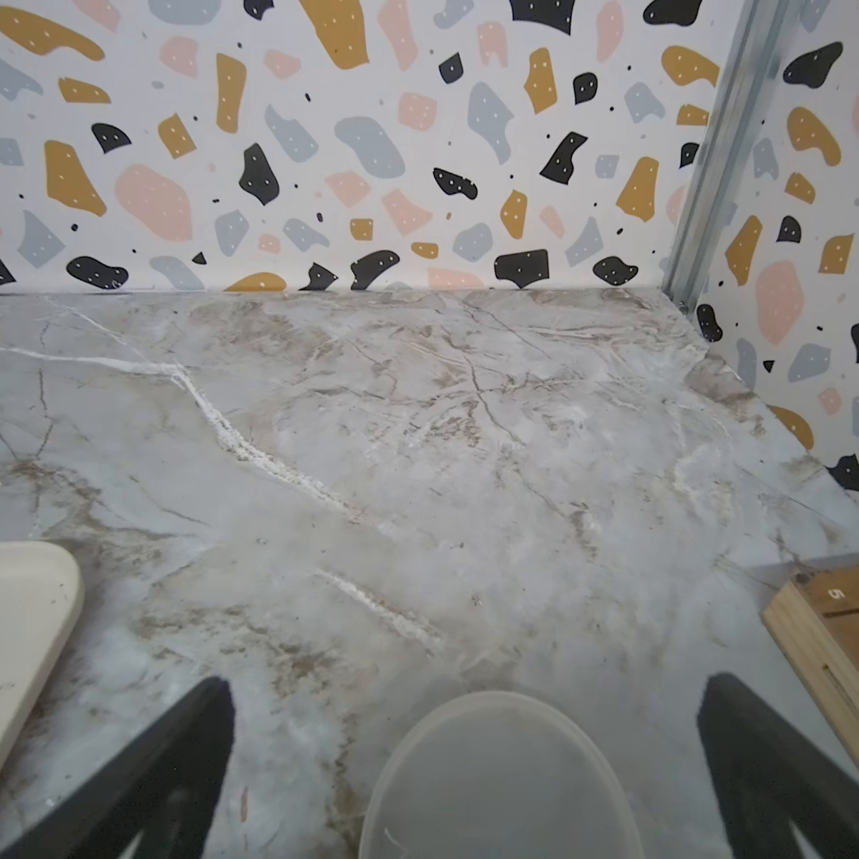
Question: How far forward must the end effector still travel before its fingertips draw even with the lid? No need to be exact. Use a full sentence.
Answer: The forward distance from the fingertips along the tool axis to the lid is 34 mm.

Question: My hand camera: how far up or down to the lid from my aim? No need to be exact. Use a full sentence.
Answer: In the end effector frame, the vertical misalignment between the approach axis and the lid is 88 mm down.

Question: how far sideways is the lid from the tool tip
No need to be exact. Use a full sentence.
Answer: The left-right offset of the lid with respect to the end effector is 8 mm right.

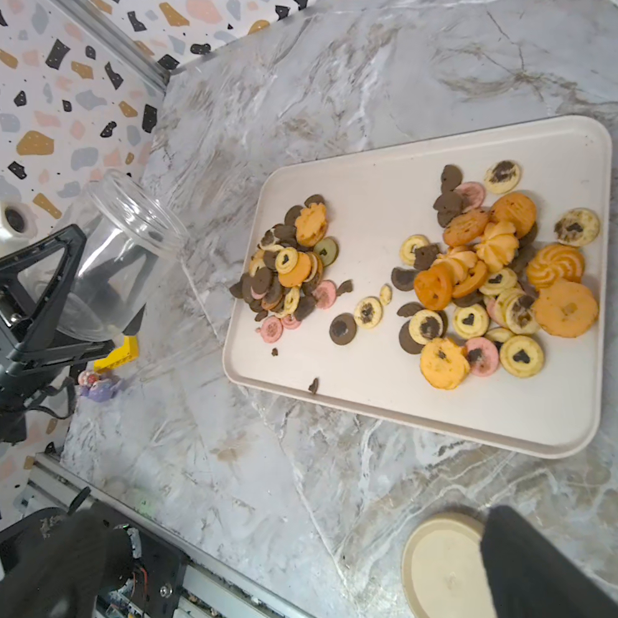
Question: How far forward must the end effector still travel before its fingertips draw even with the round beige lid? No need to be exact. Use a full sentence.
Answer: The forward distance from the fingertips along the tool axis to the round beige lid is 124 mm.

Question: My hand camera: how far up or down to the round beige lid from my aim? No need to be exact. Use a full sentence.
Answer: In the end effector frame, the vertical misalignment between the approach axis and the round beige lid is 235 mm down.

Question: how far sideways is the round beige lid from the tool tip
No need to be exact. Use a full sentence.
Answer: The left-right offset of the round beige lid with respect to the end effector is 111 mm right.

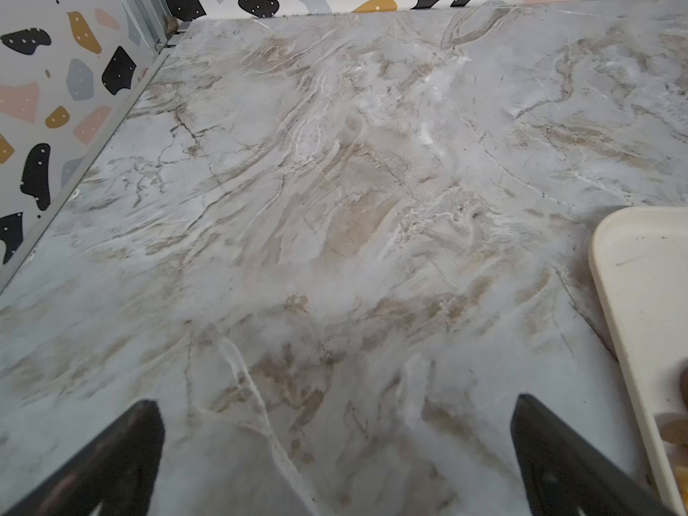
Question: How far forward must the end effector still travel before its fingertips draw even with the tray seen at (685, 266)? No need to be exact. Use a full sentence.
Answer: The forward distance from the fingertips along the tool axis to the tray is 83 mm.

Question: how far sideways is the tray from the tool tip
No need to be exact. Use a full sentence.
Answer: The left-right offset of the tray with respect to the end effector is 174 mm right.

